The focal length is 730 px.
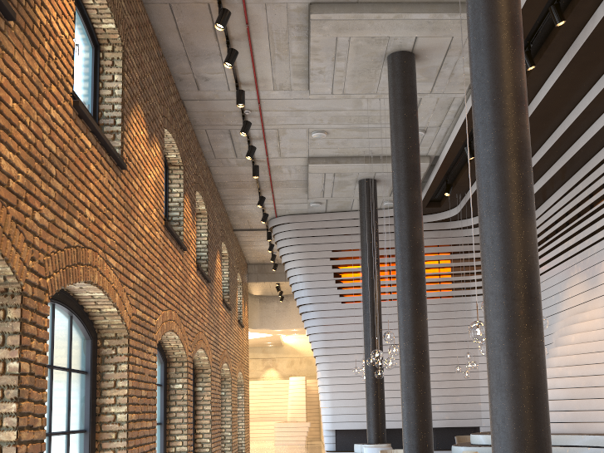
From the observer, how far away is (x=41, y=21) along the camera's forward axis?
5419 mm

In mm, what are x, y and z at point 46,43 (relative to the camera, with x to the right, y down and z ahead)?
(-1813, -1286, 5472)

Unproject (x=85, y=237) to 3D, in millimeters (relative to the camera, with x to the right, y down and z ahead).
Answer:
(-1801, 98, 6241)

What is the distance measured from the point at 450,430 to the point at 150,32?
1171 cm

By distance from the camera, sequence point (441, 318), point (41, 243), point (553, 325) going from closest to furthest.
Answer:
point (41, 243) < point (553, 325) < point (441, 318)

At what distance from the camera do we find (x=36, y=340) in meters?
4.99

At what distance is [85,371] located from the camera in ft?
23.6

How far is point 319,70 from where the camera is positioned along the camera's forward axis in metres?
10.3

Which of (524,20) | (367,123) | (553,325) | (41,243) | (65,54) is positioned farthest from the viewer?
(553,325)

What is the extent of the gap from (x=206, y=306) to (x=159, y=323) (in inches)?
174

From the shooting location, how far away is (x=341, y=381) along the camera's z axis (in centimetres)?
1739

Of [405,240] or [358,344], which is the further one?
[358,344]

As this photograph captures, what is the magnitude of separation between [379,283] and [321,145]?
9.86ft

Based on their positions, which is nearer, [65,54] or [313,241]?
[65,54]

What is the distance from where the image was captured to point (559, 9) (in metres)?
8.60

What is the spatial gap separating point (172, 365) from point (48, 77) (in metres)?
6.49

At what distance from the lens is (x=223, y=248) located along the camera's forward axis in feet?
57.8

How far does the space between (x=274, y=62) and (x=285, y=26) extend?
0.99m

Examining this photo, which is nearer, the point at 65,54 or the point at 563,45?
the point at 65,54

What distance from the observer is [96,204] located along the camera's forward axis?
259 inches

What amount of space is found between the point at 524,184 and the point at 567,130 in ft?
24.0

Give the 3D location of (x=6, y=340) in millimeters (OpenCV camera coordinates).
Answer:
(-1873, 725, 4693)

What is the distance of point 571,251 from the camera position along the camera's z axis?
1278 cm
